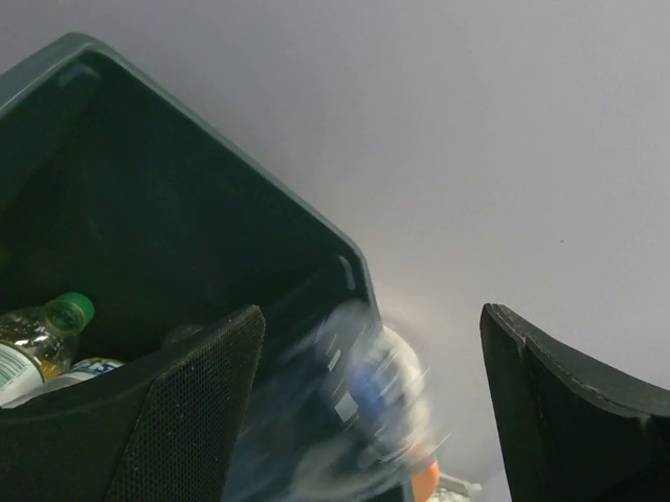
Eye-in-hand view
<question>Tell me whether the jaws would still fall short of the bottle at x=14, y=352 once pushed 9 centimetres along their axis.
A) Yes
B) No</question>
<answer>B</answer>
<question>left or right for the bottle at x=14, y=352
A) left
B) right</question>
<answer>A</answer>
